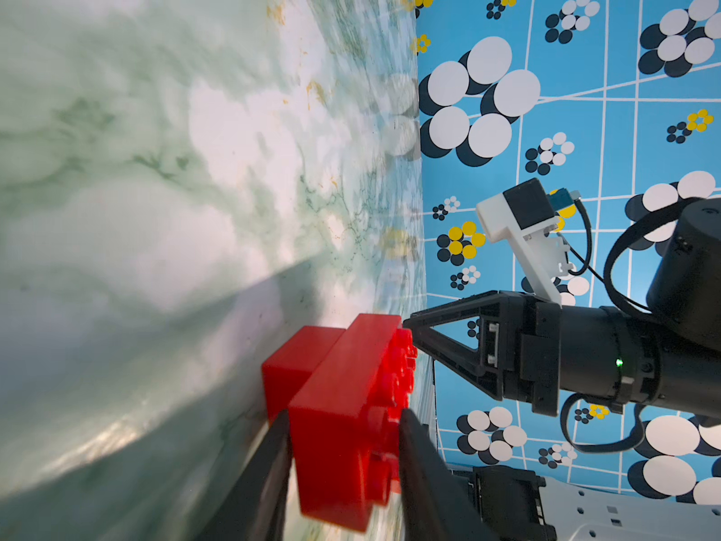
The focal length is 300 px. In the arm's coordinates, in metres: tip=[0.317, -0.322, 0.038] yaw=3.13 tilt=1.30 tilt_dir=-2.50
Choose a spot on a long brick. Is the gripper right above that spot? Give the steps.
Long brick: at (332, 458)
Going straight down, the gripper lands at: (268, 416)
Error right in the image ~ -0.017 m, after correcting for the viewing angle (in raw pixels, the point is right of the landing spot)
Error up in the image ~ -0.001 m
Image right, in the arm's axes = (cos(yaw), sin(yaw)) = (cos(3.13), sin(3.13)) = (-1.000, 0.012)
Image up, in the arm's axes = (-sin(yaw), cos(yaw)) = (-0.012, -1.000)
Move = error right * image right + error up * image up = -0.017 * (-1.000, 0.012) + (-0.001) * (-0.012, -1.000) = (0.017, 0.001) m
Target = tip + move = (0.317, -0.322) + (0.017, 0.001) = (0.334, -0.321) m
Length of the move = sqrt(0.017**2 + 0.001**2) = 0.017 m
Lined up (within 0.02 m)? 0.017 < 0.02, so yes
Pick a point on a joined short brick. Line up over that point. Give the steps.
Joined short brick: at (294, 361)
Going straight down, the gripper lands at: (268, 416)
Error right in the image ~ -0.001 m
Error up in the image ~ 0.018 m
Image right, in the arm's axes = (cos(yaw), sin(yaw)) = (cos(3.13), sin(3.13)) = (-1.000, 0.012)
Image up, in the arm's axes = (-sin(yaw), cos(yaw)) = (-0.012, -1.000)
Move = error right * image right + error up * image up = -0.001 * (-1.000, 0.012) + 0.018 * (-0.012, -1.000) = (0.001, -0.018) m
Target = tip + move = (0.317, -0.322) + (0.001, -0.018) = (0.318, -0.340) m
Length of the move = sqrt(0.001**2 + (-0.018)**2) = 0.018 m
Lined up before moving (within 0.02 m)? 0.018 < 0.02, so yes
